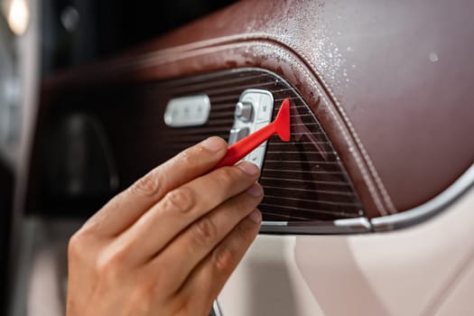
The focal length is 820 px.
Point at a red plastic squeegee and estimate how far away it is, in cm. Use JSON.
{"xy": [260, 136], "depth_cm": 50.7}
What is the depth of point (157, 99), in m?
0.697
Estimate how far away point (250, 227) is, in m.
0.493
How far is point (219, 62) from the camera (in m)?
0.589
